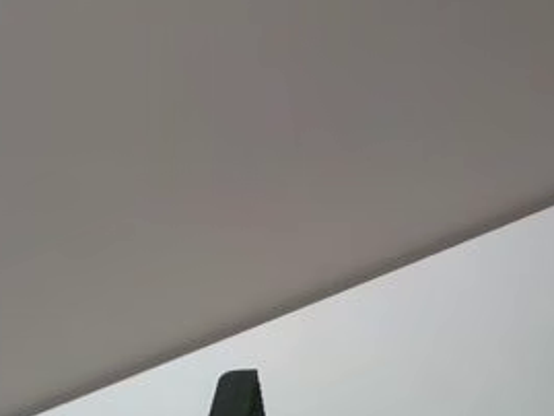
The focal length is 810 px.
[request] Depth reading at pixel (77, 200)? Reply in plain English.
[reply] Around 427 millimeters.
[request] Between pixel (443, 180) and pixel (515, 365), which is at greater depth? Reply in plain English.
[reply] Pixel (443, 180) is deeper.
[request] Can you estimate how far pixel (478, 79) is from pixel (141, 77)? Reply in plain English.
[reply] roughly 179 millimeters
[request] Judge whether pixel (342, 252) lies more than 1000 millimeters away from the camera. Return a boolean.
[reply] False
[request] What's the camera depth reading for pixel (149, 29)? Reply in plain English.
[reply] Depth: 390 millimeters.
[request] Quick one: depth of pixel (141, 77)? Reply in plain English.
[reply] The camera is 401 millimeters from pixel (141, 77).
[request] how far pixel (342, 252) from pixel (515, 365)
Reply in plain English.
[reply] Best guess: 122 millimeters.
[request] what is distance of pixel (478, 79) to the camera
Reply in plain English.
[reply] The camera is 435 millimeters from pixel (478, 79).
